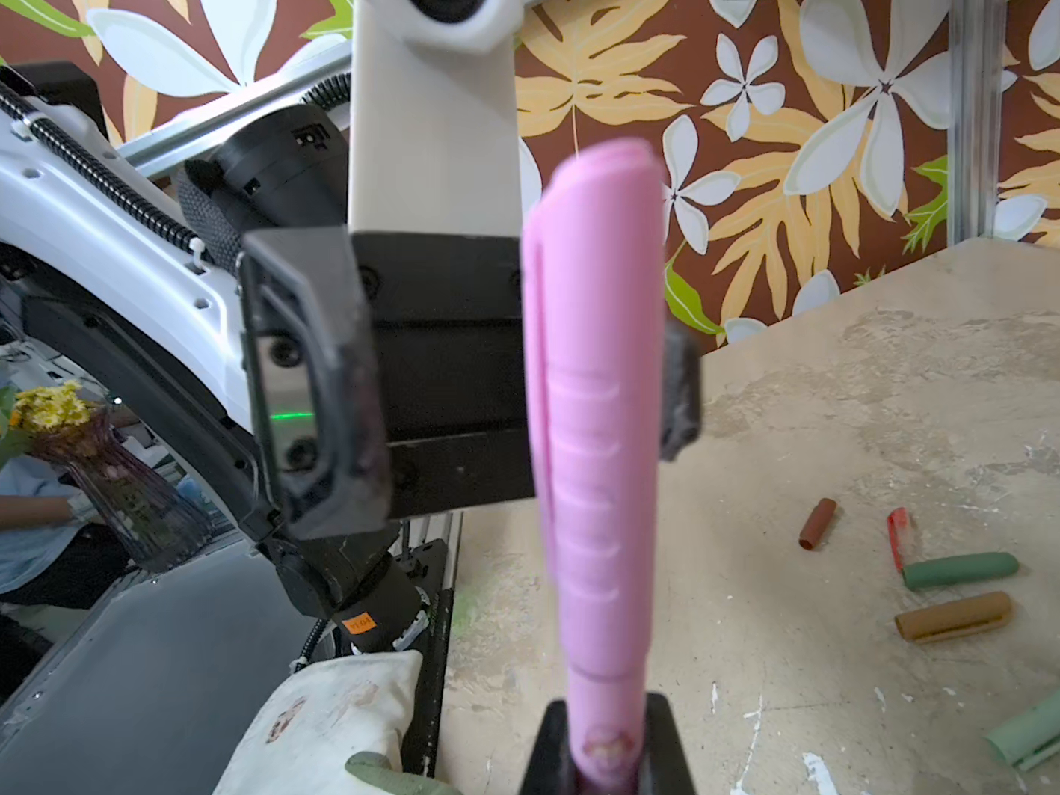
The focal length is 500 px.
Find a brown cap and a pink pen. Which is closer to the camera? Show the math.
Brown cap: pixel (984, 612), depth ≈ 27.4 cm
Pink pen: pixel (581, 210), depth ≈ 4.7 cm
Comparison: 4.7 < 27.4
Closer: pink pen
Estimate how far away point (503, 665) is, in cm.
38.0
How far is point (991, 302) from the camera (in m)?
0.51
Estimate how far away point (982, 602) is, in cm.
27.6
